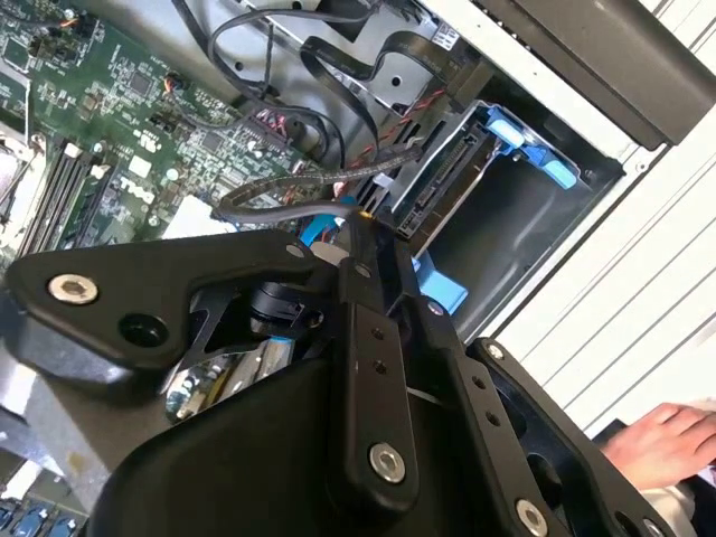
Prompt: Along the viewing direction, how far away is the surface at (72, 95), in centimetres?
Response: Approximately 31cm.

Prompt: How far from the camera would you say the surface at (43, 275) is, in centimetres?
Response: Approximately 7cm.

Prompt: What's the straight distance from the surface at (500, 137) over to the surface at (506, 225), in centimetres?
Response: Approximately 8cm.

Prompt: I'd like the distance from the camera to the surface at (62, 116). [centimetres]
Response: Approximately 31cm.

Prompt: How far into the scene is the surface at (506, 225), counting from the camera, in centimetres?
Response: Approximately 26cm.

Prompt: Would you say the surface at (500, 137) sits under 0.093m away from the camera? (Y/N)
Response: N.

